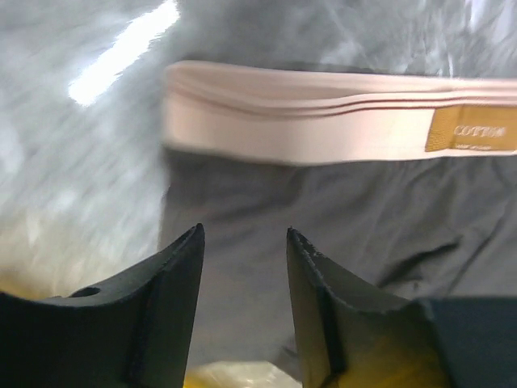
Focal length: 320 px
If a laser pointer held at the sewn tan woven label at (x=462, y=127) put its dot on the tan waistband at (x=248, y=113), in which direction across the image was it shining, left or right?
Answer:
left
To bring the tan waistband at (x=248, y=113) horizontally closer to the sewn tan woven label at (x=462, y=127), is moving it leftward in the image the wrong way?
Answer:
yes
